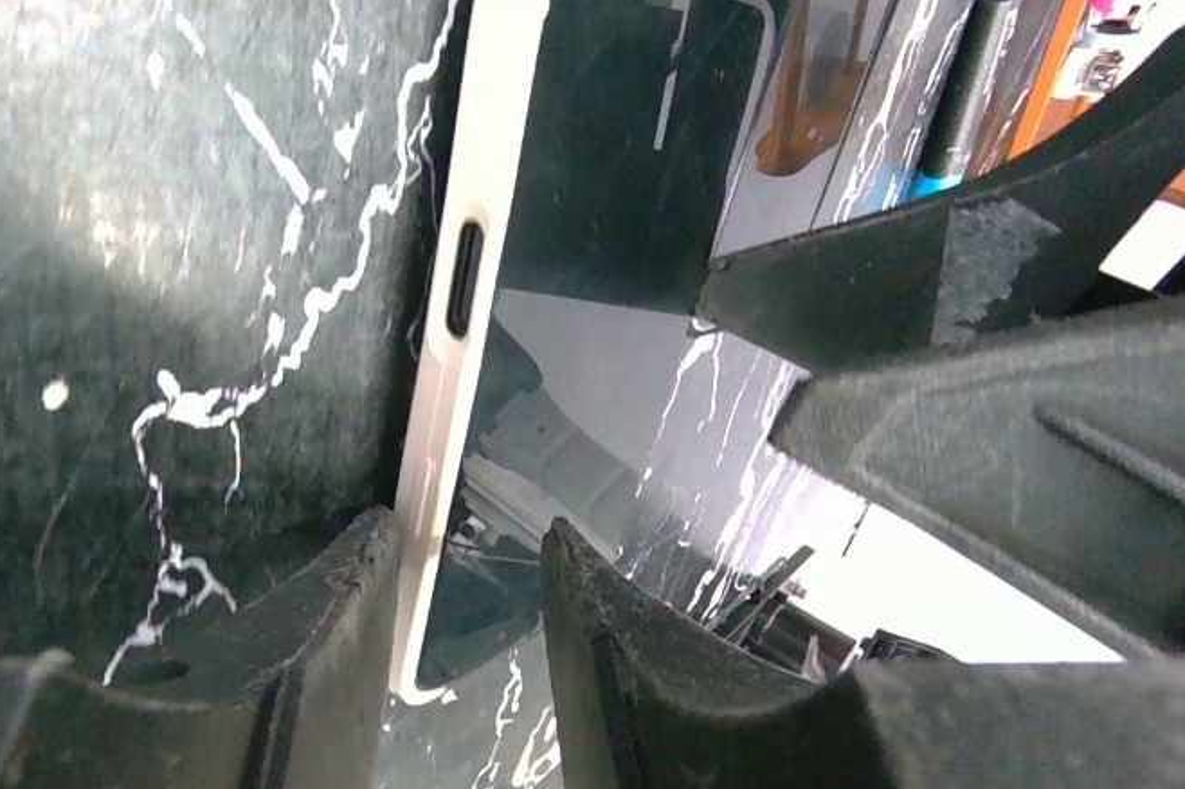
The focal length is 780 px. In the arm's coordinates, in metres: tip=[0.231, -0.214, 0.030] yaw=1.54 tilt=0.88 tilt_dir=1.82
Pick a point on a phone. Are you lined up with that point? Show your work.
Phone: at (463, 274)
Spot straight below the gripper: (434, 508)
Gap right in the image ~ 0.011 m
Gap up in the image ~ 0.045 m
Image right, in the arm's axes = (cos(yaw), sin(yaw)) = (cos(1.54), sin(1.54)) = (0.031, 1.000)
Image up, in the arm's axes = (-sin(yaw), cos(yaw)) = (-1.000, 0.031)
Move = gap right * image right + gap up * image up = 0.011 * (0.031, 1.000) + 0.045 * (-1.000, 0.031) = (-0.045, 0.012) m
New position = tip + move = (0.231, -0.214) + (-0.045, 0.012) = (0.186, -0.202) m
Length of the move = sqrt((-0.045)**2 + 0.012**2) = 0.047 m
Lined up (within 0.02 m)? 0.047 >= 0.02, so no
